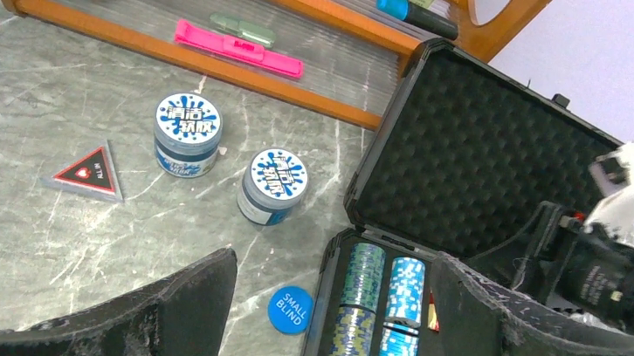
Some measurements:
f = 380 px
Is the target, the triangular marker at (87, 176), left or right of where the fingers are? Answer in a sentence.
For alignment with the triangular marker at (87, 176), the direction of travel is left.

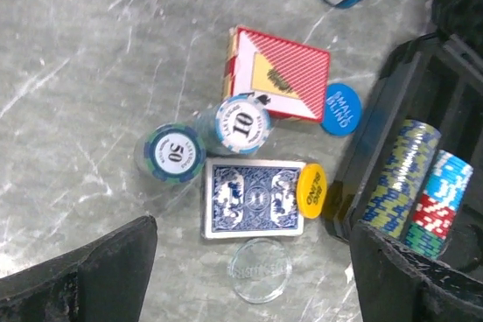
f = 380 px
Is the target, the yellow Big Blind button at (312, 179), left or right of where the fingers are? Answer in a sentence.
For alignment with the yellow Big Blind button at (312, 179), the direction of travel is right.

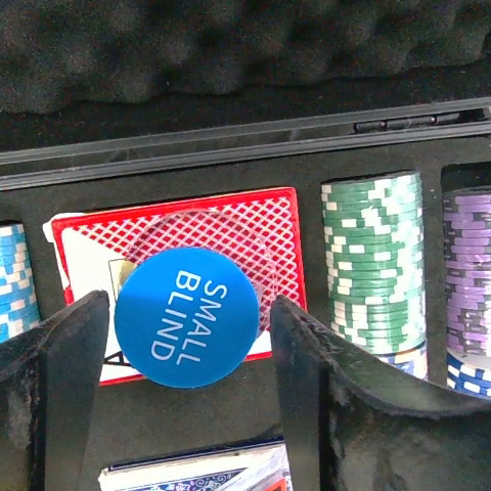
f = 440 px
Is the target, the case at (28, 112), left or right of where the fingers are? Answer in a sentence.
For alignment with the case at (28, 112), the direction of travel is left.

